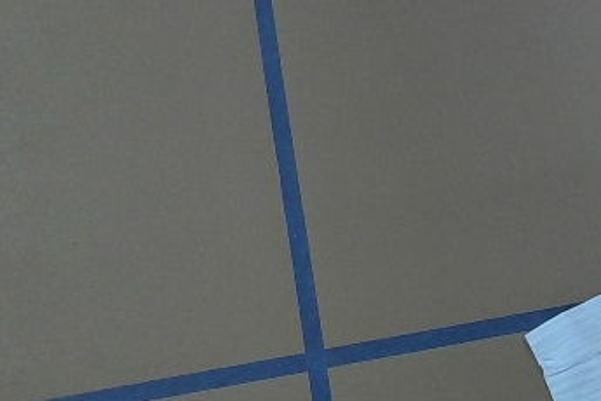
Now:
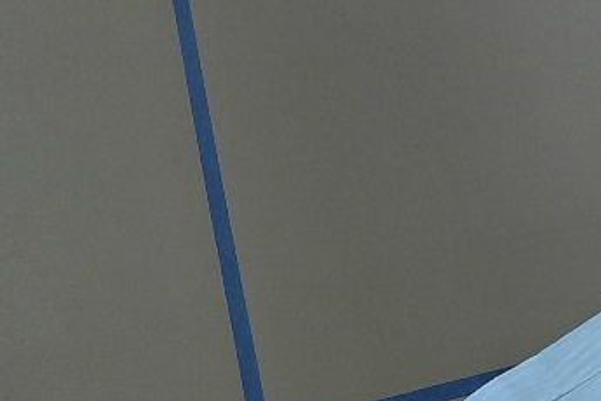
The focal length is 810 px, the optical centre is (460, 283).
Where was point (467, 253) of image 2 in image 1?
[537, 183]
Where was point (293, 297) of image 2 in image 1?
[354, 217]
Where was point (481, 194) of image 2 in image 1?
[555, 122]
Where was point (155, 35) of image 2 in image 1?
out of view
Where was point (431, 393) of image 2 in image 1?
[492, 325]
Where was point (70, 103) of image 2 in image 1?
[129, 1]
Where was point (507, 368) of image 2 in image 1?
[573, 305]
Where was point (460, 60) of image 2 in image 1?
out of view
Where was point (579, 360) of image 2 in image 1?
out of view
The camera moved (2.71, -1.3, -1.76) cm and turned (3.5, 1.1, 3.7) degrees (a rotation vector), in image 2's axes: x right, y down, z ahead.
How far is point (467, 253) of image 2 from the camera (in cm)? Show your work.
In image 1: (537, 183)
Lens distortion: small
Corrected for the turn = (537, 183) rotated by (-3.5, -1.1, -3.7) degrees = (516, 229)
Shift in x = 516 - 467 = 49 px
Pixels from centre = 516 - 460 = 56 px
Depth = (focal length * move right - pixels from centre * move ahead) / shift = (810 * 2.71 - 56 * (-1.76)) / 49 = (2195.1 - (-98.56)) / 49 = 2293.66 / 49 = 46.8 cm
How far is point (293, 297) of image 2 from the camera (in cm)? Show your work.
In image 1: (354, 217)
Lens distortion: small
Corrected for the turn = (354, 217) rotated by (-3.5, -1.1, -3.7) degrees = (336, 274)
Shift in x = 336 - 293 = 43 px
Pixels from centre = 336 - 460 = -124 px
Depth = (focal length * move right - pixels from centre * move ahead) / shift = (810 * 2.71 - (-124) * (-1.76)) / 43 = (2195.1 - 218.24) / 43 = 1976.86 / 43 = 46.0 cm
